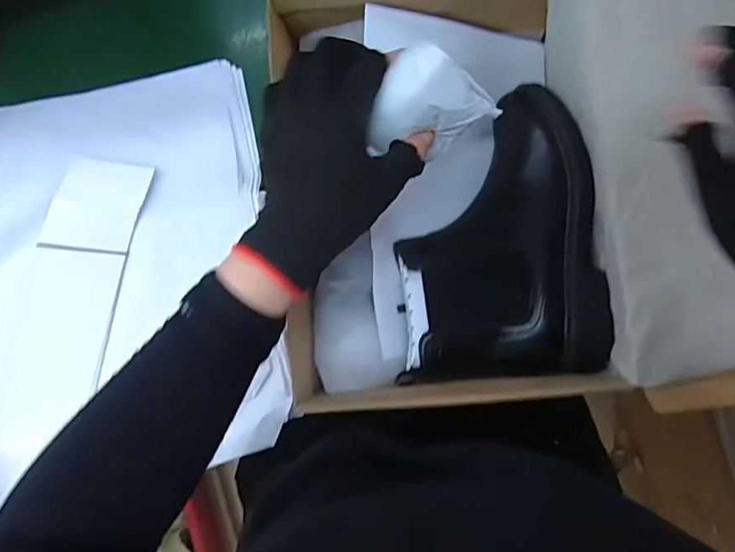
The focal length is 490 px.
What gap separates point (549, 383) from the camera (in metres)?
0.368

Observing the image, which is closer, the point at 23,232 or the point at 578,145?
the point at 578,145

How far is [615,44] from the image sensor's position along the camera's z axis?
0.360 m

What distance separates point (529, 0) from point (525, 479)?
380 millimetres

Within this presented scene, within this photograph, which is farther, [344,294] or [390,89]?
[344,294]

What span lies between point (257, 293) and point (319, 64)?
0.465ft

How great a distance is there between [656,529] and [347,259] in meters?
0.269

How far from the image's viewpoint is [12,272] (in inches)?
21.59

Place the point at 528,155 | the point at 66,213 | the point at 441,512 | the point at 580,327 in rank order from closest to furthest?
the point at 441,512 < the point at 580,327 < the point at 528,155 < the point at 66,213

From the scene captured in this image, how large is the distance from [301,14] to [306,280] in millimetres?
262

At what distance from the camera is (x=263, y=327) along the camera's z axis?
31.1 cm

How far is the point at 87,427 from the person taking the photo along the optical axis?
0.281m

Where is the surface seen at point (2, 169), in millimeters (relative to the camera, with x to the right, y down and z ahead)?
(-395, -116, 551)

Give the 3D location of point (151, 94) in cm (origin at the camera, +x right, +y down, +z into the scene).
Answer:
(-24.2, -20.4, 55.6)

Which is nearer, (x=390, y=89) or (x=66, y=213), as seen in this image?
(x=390, y=89)

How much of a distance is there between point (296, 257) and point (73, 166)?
0.401 metres

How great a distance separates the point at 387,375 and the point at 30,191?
0.445 m

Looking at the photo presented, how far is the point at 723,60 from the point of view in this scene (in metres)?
0.269

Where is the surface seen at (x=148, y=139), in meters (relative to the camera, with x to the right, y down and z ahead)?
(-0.241, -0.152, 0.550)

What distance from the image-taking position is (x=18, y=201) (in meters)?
0.550

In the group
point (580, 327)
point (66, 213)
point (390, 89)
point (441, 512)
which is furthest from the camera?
point (66, 213)

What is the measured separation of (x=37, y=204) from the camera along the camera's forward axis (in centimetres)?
55.4

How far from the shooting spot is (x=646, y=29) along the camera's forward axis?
0.364 meters
